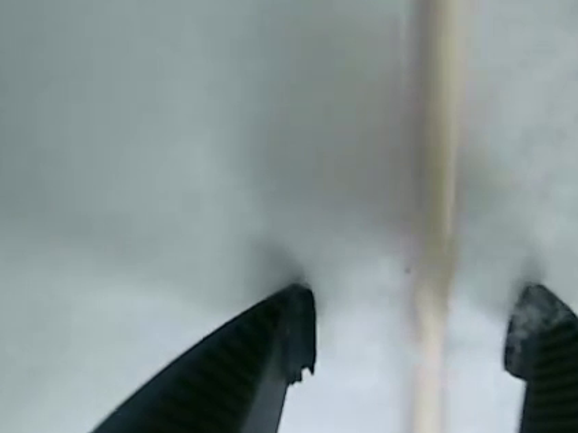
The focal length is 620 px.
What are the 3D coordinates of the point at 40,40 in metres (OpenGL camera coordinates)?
(-0.041, 0.030, -0.109)

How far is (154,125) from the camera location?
11.4cm

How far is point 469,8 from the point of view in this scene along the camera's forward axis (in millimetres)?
106

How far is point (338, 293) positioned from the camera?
13.0 centimetres

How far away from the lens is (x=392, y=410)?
0.14 m

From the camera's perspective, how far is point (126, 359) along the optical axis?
139 mm

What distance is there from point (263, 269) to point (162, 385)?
0.106 feet

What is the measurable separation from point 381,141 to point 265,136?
0.85 inches

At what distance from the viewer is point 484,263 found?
127mm

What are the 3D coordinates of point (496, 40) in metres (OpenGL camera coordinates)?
(0.037, 0.032, -0.107)

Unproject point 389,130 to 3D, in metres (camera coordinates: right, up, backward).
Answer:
(0.019, 0.016, -0.114)

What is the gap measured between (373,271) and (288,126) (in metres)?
0.04

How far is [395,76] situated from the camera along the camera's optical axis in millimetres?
109

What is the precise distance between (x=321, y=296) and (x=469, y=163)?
0.137 ft

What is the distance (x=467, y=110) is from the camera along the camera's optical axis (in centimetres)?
11.2

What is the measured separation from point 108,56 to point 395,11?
49mm

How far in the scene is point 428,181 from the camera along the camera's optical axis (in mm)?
120

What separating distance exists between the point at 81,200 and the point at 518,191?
85 millimetres
